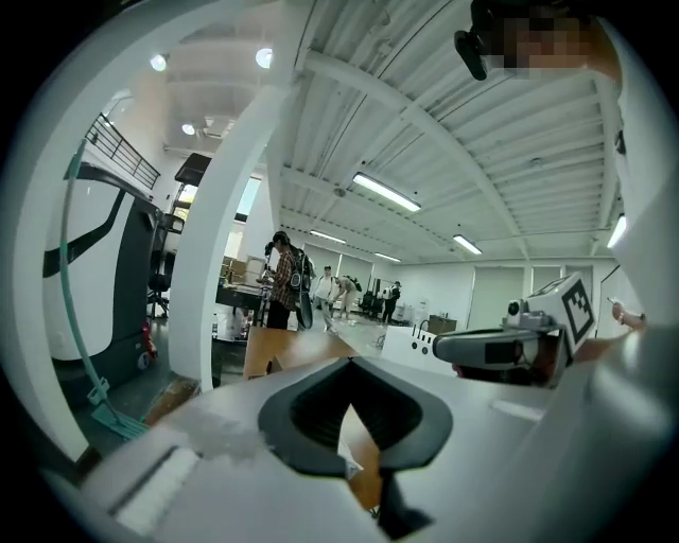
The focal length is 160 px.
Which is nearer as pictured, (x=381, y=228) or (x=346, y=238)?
(x=381, y=228)

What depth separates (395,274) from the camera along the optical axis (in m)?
5.253

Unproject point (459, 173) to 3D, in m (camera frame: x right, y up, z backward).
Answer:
(1.547, 1.361, -1.643)

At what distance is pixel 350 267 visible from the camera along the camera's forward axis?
4818 millimetres

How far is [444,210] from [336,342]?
295.8 centimetres

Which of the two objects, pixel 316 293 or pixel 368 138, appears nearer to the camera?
pixel 368 138

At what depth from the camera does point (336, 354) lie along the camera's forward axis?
2.608 ft

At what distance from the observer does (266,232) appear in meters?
5.539

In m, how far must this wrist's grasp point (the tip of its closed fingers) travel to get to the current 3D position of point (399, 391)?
0.048

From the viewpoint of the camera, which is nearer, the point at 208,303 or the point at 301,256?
the point at 208,303

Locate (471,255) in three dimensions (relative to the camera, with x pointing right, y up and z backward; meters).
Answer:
(3.784, 0.602, -3.993)

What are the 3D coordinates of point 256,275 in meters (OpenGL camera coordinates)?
(-2.993, 0.004, -5.102)

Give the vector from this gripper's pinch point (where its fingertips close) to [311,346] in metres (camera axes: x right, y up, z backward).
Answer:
(-0.187, -0.343, -0.732)

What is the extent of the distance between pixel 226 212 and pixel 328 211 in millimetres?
3221

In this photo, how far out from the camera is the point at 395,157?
5.754ft

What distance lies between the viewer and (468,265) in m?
4.161

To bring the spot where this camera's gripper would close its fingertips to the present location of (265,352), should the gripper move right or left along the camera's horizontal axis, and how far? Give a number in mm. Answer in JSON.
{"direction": "left", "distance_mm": 354}

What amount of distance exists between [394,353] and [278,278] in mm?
2124

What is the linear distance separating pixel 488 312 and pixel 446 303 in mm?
1317

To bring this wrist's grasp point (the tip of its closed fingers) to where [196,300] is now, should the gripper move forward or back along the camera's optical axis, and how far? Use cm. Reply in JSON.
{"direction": "forward", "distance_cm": 61.3}

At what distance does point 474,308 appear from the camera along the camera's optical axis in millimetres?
3844

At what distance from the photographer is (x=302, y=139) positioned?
5.672 ft

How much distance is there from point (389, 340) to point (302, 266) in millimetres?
1919

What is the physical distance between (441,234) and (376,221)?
1.668 meters

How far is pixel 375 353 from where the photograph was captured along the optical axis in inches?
104.86

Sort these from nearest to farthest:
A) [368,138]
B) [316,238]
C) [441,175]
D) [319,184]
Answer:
[368,138] < [441,175] < [319,184] < [316,238]

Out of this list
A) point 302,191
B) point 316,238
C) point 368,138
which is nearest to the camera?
point 368,138
